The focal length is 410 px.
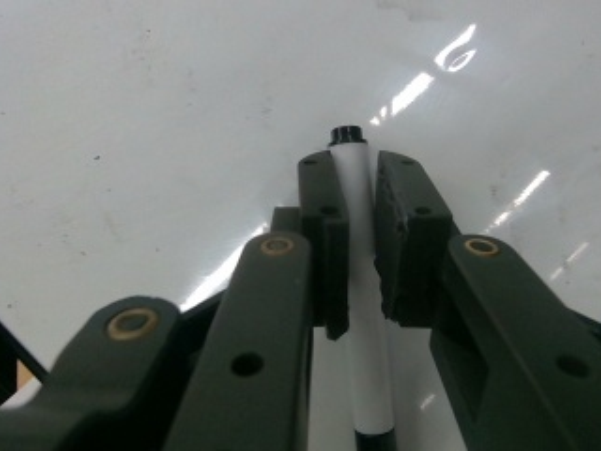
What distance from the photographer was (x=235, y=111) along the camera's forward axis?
0.371 feet

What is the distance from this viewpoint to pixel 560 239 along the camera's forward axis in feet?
0.35

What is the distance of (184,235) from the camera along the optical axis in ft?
0.37

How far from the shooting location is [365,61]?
112 mm

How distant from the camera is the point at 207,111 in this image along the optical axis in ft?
0.37

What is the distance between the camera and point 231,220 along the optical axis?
11.2cm

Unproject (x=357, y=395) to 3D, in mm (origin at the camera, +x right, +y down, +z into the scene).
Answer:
(15, 43, 102)

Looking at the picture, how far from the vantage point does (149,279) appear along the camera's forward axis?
0.11 metres

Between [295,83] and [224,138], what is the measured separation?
25 millimetres

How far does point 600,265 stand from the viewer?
105mm

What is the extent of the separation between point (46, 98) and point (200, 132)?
0.04 meters

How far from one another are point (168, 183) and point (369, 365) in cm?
7.1

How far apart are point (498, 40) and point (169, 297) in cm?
11.5

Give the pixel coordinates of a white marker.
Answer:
[355, 202]

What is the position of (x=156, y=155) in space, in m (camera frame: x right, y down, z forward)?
(-0.039, -0.019, 0.114)
